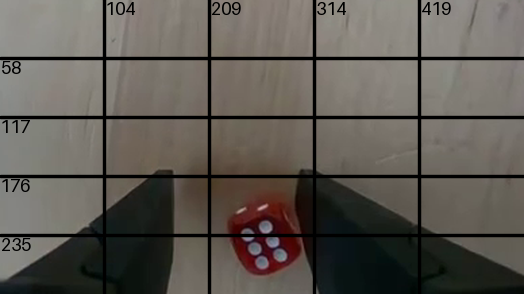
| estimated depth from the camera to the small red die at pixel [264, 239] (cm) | 10.2 |
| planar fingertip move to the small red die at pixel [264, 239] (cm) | right: 0.4, then down: 0.8 |
